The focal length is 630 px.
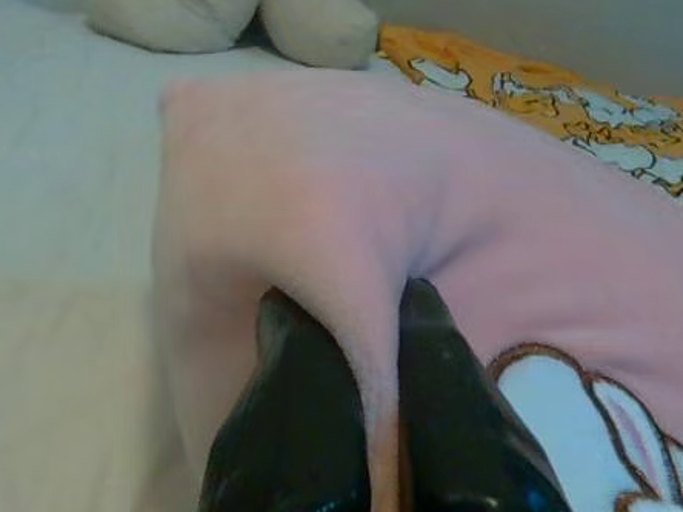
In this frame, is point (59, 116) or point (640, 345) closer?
point (640, 345)

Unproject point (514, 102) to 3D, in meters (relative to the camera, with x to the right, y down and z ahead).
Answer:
(0.272, -0.243, 1.002)

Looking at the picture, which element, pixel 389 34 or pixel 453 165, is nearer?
pixel 453 165

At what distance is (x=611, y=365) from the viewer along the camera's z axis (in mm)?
125

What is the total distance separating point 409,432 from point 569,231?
0.093 metres

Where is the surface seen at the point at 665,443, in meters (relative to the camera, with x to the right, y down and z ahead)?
(0.058, 0.034, 0.116)

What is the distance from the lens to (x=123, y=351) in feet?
1.328

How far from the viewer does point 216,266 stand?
0.100m

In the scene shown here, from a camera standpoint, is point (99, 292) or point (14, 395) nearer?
point (14, 395)

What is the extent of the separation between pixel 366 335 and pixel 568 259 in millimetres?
82

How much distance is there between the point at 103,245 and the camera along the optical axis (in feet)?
1.636

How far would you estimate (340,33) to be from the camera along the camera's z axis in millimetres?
963

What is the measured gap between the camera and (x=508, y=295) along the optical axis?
123 mm

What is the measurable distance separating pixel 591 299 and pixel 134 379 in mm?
318

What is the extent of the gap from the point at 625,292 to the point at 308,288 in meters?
0.094

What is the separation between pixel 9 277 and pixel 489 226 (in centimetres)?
40.9

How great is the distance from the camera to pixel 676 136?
3.470 ft

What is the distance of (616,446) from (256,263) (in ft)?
0.234

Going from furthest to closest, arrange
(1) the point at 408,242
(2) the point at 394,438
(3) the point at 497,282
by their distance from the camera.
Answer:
(3) the point at 497,282 > (1) the point at 408,242 > (2) the point at 394,438

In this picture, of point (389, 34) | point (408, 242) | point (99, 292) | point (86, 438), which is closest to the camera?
point (408, 242)

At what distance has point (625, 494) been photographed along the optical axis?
0.105 m

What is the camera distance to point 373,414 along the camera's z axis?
0.067 meters

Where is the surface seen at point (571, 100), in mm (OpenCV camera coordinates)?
(393, -267, 1092)
